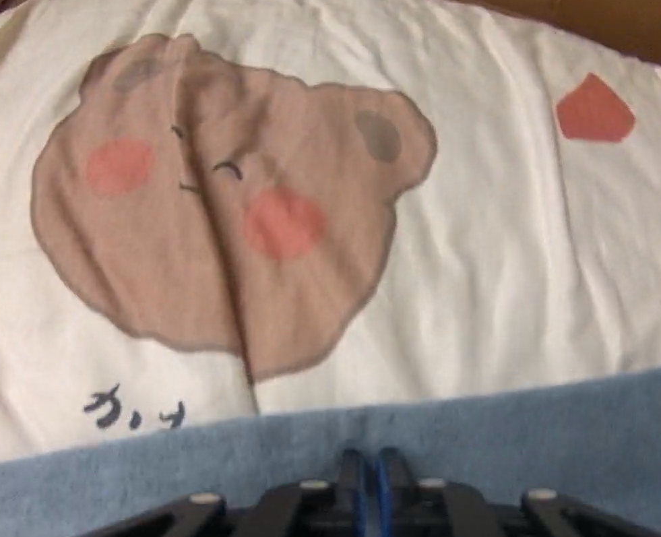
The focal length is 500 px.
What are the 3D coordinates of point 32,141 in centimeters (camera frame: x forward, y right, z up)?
(24.1, -16.9, 7.8)

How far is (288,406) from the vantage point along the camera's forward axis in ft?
0.60

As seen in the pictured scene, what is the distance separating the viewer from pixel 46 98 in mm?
257

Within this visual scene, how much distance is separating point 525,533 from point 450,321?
13.9 centimetres

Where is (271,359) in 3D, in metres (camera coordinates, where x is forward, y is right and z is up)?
(0.194, -0.024, -0.036)

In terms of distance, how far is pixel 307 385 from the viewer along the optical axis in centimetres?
19.0

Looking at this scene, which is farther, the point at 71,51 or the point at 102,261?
the point at 71,51

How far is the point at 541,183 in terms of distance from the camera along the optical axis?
25.5 cm

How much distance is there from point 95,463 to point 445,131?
9.19 inches

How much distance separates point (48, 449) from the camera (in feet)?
0.55

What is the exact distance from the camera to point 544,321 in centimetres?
21.4

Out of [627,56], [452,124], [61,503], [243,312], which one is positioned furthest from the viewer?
[627,56]

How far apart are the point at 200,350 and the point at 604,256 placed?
0.668ft

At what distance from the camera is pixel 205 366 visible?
7.47 inches

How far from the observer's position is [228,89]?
0.869 ft

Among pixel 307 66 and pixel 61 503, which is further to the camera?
pixel 307 66

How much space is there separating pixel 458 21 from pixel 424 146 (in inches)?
5.56

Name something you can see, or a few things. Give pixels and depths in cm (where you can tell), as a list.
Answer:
- blue denim garment (569, 440)
- cartoon bedsheet (502, 203): 24.5 cm
